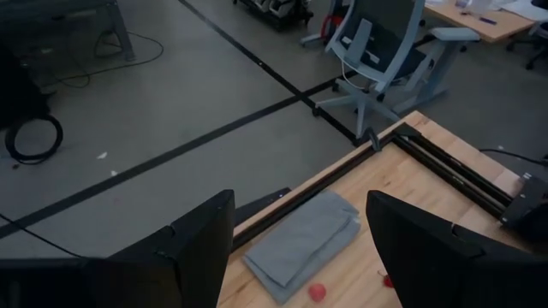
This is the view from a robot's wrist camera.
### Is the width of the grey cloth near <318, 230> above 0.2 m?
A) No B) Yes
A)

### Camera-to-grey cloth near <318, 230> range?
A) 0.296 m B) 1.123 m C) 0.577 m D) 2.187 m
C)

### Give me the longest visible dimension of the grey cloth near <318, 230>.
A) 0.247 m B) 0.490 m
A)

